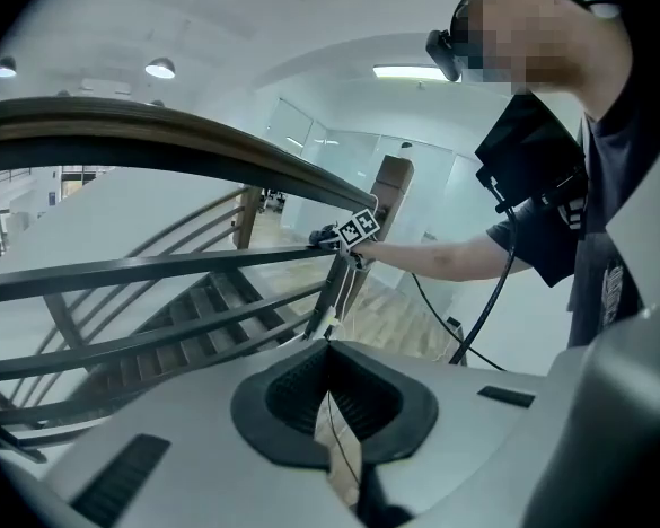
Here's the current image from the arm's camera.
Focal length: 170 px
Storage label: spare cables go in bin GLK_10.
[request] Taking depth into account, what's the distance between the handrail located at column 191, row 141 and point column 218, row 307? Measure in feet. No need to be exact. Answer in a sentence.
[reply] distance from the handrail located at column 191, row 141 to point column 218, row 307 is roughly 5 feet
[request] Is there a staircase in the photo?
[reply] Yes, there is.
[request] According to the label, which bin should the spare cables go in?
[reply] The spare cables should go in bin GLK_10.
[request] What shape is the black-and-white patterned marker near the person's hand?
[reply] The marker is square.
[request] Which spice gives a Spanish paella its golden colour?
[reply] Saffron
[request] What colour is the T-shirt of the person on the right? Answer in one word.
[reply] Black
